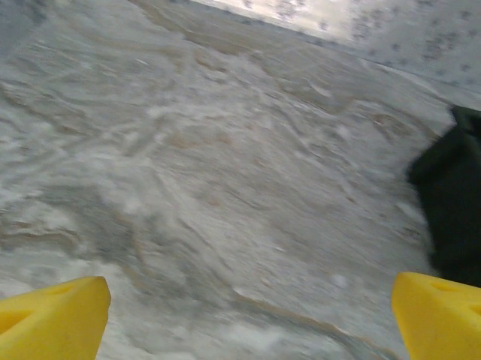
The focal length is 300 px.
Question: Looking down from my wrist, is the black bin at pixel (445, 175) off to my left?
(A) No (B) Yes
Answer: A

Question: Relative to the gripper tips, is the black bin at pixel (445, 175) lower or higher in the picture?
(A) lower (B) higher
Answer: B

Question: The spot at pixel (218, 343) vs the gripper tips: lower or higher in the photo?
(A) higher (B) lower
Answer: B

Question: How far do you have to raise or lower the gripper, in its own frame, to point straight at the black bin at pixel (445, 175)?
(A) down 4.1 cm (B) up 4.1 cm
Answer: A

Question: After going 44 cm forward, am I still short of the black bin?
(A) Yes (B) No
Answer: B

